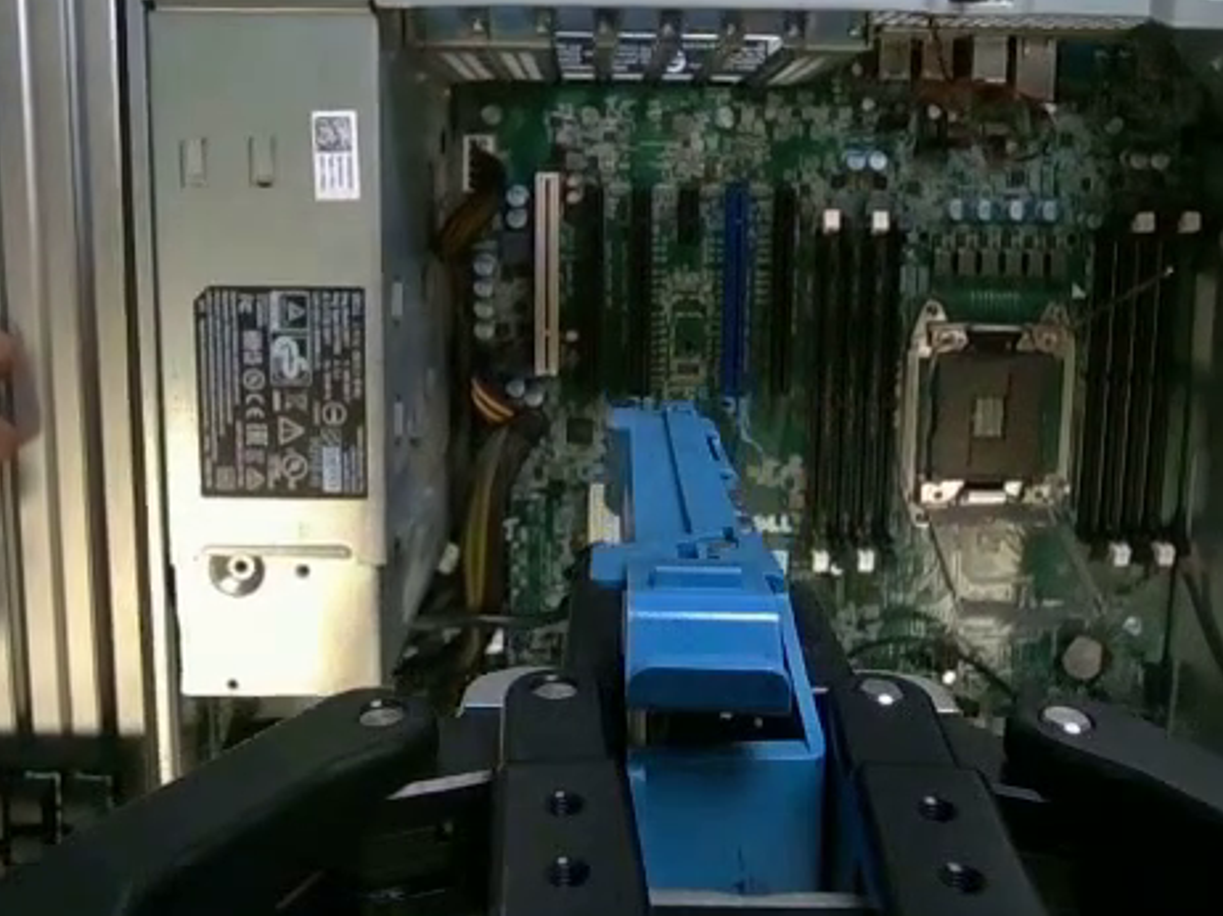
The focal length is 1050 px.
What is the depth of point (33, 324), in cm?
47.6
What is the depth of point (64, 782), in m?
0.48
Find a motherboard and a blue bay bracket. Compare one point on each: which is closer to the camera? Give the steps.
Motherboard: pixel (911, 268), depth ≈ 46.0 cm
Blue bay bracket: pixel (729, 811), depth ≈ 10.6 cm
Depths: 10.6 < 46.0
Closer to the camera: blue bay bracket
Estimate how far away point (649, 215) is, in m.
0.45
